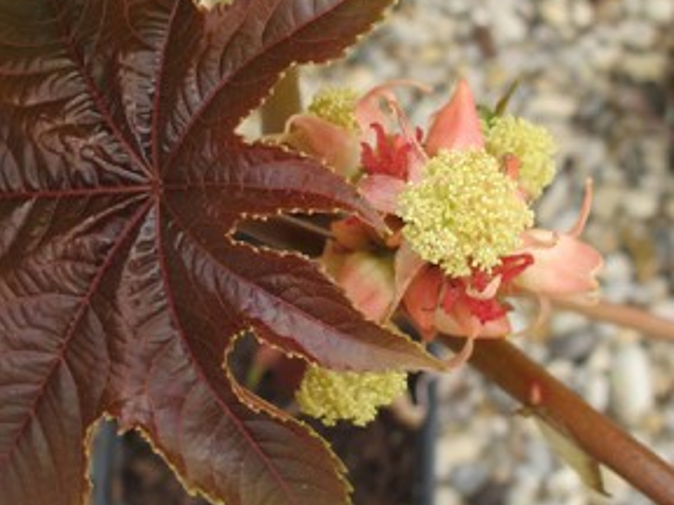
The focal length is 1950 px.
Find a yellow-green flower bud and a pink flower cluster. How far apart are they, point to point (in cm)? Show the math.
Yellow-green flower bud: at (464, 211), depth ≈ 37.2 cm
Pink flower cluster: at (443, 218), depth ≈ 37.4 cm
Gap across the image ≈ 0.4 cm
Depth gap = 37.4 - 37.2 = 0.2 cm
Distance = √(gap across the image² + depth gap²) = √(0.4² + 0.2²) = 0.4 cm
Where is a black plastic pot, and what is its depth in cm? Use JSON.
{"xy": [361, 450], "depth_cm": 65.0}
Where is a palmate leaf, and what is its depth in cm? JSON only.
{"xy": [118, 218], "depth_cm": 41.4}
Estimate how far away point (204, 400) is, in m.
0.395
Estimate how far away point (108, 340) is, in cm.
40.6
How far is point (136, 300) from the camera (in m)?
0.408
